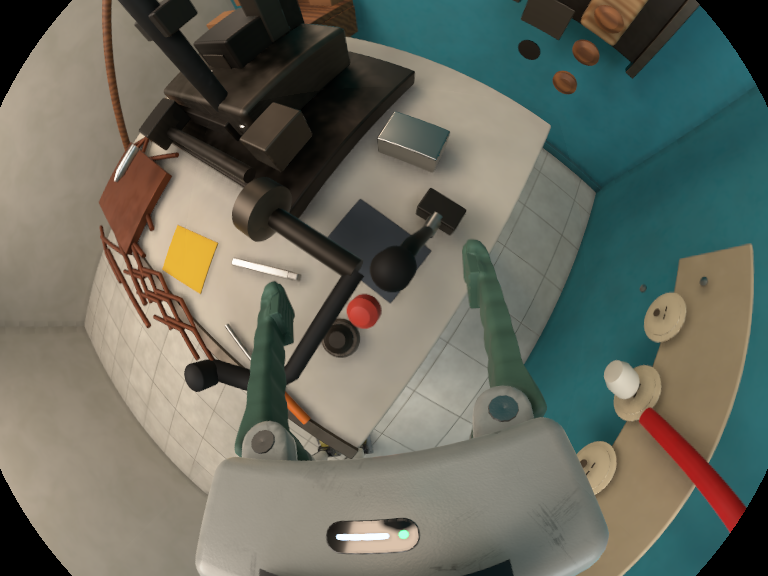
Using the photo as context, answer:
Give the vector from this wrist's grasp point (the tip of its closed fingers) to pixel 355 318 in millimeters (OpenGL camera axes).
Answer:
(-19, -34, -61)

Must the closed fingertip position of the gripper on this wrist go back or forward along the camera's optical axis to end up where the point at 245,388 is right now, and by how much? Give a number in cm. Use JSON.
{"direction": "forward", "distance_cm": 14.9}

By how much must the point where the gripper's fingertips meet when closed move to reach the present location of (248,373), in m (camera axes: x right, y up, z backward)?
(-0.195, -0.134, -0.155)

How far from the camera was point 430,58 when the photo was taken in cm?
115.2

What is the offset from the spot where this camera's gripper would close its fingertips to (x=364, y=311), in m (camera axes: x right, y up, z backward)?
(-0.011, -0.027, -0.056)

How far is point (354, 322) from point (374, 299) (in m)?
0.029

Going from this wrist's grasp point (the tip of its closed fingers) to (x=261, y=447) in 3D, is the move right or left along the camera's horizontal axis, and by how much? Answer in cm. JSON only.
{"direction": "left", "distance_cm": 3.2}

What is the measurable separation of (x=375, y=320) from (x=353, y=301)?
2.7 cm

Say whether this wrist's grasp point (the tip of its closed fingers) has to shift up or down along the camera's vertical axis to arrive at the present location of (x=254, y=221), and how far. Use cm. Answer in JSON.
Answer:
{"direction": "up", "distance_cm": 9.2}

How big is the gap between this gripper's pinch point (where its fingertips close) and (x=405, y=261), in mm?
74

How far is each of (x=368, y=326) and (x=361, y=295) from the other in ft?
0.100

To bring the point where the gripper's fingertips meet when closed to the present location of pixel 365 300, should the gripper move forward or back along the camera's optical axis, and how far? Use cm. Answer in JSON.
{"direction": "forward", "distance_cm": 5.9}

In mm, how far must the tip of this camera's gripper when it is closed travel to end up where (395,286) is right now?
72

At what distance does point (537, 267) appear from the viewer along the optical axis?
124.3 centimetres

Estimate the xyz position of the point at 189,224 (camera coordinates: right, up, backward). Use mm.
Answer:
(-506, 165, -517)

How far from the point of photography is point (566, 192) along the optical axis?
126.6 centimetres

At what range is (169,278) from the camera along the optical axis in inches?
20.05

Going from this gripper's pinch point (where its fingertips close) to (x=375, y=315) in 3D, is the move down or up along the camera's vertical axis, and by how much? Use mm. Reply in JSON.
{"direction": "down", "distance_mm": 31}

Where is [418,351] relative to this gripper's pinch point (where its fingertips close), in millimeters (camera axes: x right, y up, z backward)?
(73, -127, -298)

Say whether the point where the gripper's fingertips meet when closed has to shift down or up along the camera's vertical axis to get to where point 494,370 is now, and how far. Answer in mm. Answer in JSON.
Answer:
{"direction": "down", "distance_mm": 35}
